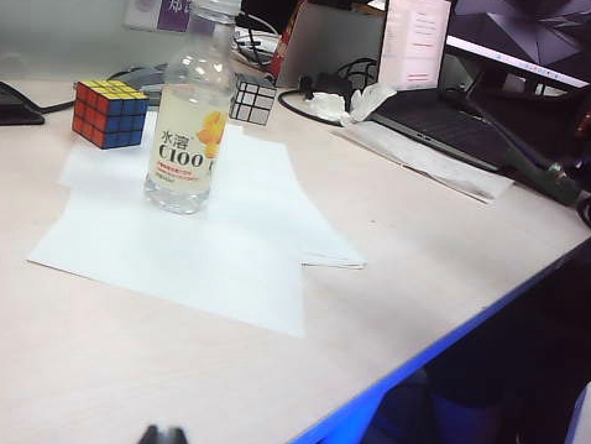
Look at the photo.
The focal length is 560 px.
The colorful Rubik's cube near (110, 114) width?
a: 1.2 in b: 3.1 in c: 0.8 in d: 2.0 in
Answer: b: 3.1 in
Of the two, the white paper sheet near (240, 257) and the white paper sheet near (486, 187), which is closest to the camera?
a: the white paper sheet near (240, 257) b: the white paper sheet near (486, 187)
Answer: a: the white paper sheet near (240, 257)
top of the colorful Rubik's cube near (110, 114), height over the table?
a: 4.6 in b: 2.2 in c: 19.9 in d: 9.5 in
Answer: b: 2.2 in
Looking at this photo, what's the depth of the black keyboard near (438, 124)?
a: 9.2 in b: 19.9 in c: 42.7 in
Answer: c: 42.7 in
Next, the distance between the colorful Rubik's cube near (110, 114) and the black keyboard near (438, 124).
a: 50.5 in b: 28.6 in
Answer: b: 28.6 in
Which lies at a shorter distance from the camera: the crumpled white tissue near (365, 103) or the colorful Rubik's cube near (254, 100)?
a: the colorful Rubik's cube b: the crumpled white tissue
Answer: a: the colorful Rubik's cube
